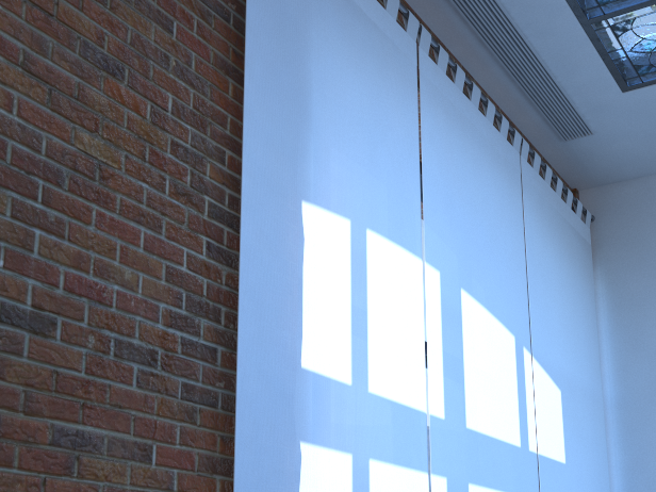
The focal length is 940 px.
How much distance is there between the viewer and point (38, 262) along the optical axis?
230cm

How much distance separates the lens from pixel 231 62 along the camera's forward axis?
3231 mm

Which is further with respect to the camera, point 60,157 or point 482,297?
point 482,297

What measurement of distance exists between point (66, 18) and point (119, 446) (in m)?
1.15

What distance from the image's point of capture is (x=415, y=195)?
4.17 m

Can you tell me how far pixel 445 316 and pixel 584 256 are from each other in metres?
2.51

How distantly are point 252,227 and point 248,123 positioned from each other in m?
0.35

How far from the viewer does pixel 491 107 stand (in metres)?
5.21

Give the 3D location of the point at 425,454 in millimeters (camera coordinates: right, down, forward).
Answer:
(397, 845, 3789)

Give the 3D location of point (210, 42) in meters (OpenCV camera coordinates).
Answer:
(-0.39, -0.66, 3.14)

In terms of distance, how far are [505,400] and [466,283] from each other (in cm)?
65

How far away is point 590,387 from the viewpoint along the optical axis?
19.7 feet

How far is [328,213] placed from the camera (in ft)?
11.3

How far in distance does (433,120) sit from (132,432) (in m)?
2.52

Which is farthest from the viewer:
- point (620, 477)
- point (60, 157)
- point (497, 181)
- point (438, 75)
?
point (620, 477)

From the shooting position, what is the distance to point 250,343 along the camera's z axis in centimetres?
288

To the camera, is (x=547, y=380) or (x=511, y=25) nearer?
(x=511, y=25)

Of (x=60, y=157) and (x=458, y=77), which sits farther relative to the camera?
(x=458, y=77)

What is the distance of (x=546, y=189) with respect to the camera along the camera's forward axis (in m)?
5.91

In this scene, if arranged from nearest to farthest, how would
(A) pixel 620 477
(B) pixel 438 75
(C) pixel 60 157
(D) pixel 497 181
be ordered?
1. (C) pixel 60 157
2. (B) pixel 438 75
3. (D) pixel 497 181
4. (A) pixel 620 477

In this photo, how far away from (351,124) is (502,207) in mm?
1635

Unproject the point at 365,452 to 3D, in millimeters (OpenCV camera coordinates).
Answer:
(138, 745, 3371)

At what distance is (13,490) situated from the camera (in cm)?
209
